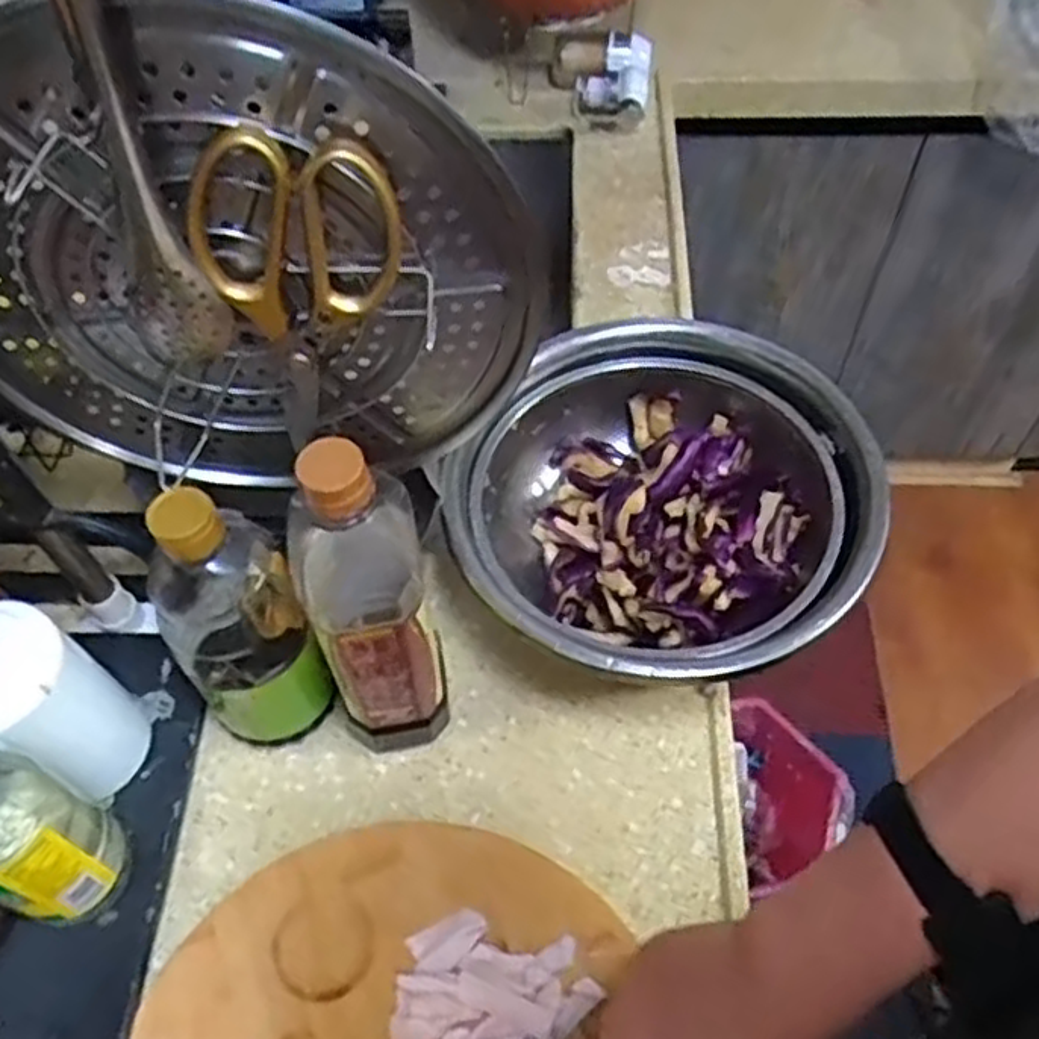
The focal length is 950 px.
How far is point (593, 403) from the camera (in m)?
0.63
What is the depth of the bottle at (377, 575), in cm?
55.4
